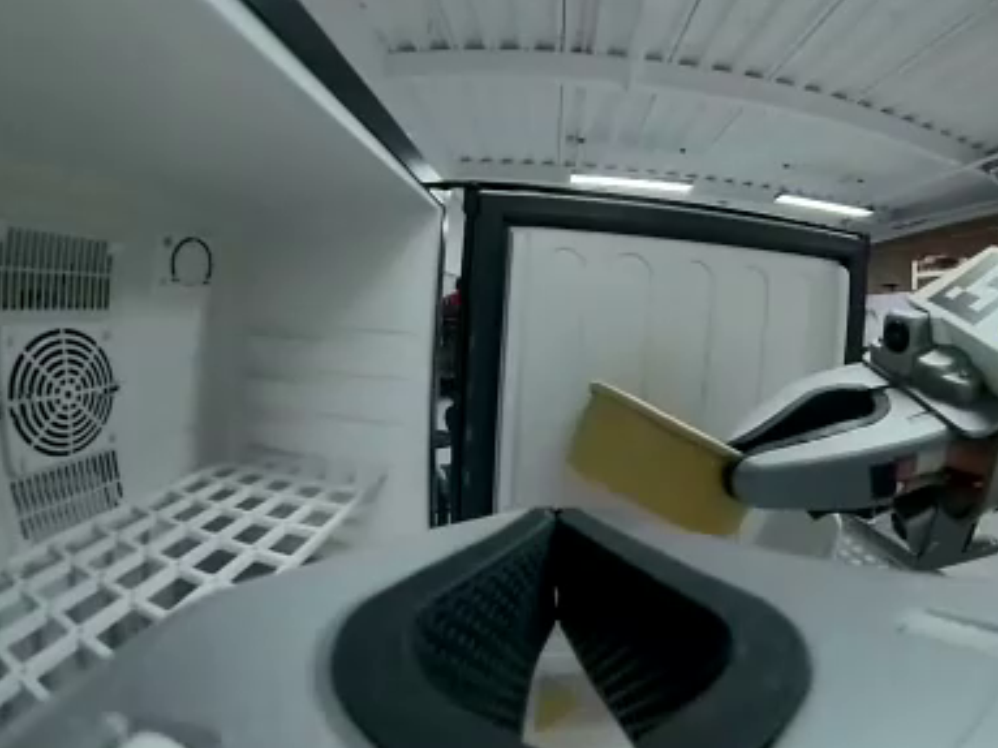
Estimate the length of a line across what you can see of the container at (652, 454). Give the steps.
Physical span ≈ 8.4 cm
Opposite edges: (576, 425), (732, 498)
Apparent span = √((732 - 576)² + (498 - 425)²) = 172 px
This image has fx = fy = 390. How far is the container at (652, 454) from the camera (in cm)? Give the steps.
Distance from the camera = focal length · physical span / apparent span = 390 · 8.4 / 172 = 19.0 cm
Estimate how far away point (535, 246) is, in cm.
33.0
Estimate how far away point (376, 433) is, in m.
0.33
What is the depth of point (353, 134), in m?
0.17
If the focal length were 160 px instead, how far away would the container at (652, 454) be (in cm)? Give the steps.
Distance from the camera = focal length · physical span / apparent span = 160 · 8.4 / 172 = 7.8 cm
